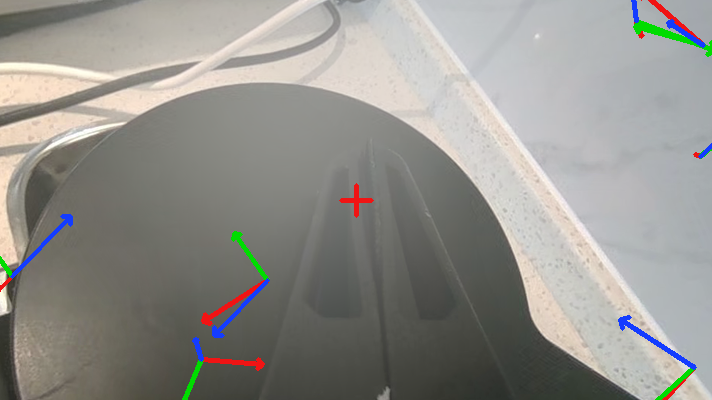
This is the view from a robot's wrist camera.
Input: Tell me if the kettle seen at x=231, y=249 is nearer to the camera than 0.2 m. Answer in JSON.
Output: {"estimate": true}
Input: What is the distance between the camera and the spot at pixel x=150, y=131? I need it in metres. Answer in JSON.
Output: {"estimate_m": 0.120}
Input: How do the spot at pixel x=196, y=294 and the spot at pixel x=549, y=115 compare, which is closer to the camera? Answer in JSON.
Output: {"estimate": "spot at pixel x=196, y=294"}
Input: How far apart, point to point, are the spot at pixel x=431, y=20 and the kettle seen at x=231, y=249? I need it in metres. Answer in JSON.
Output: {"estimate_m": 0.336}
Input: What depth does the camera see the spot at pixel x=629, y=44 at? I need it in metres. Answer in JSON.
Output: {"estimate_m": 0.271}
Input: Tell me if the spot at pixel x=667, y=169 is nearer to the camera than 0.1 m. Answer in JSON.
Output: {"estimate": false}
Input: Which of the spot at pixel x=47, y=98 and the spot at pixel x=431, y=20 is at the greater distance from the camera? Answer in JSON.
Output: {"estimate": "spot at pixel x=431, y=20"}
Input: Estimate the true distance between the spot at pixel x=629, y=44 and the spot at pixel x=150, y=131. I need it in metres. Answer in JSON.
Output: {"estimate_m": 0.258}
